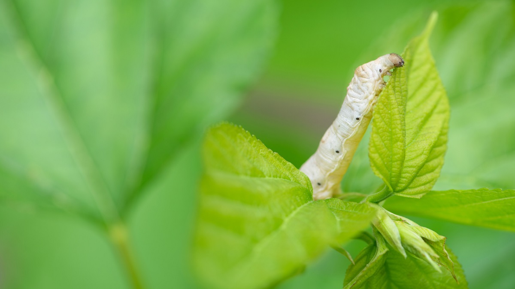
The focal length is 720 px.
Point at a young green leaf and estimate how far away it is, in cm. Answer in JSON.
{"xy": [410, 124], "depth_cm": 21.5}
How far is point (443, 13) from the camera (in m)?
0.322
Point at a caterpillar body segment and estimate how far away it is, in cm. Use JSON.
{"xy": [347, 127], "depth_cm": 24.0}
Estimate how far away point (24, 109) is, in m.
0.307
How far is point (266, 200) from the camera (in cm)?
19.1
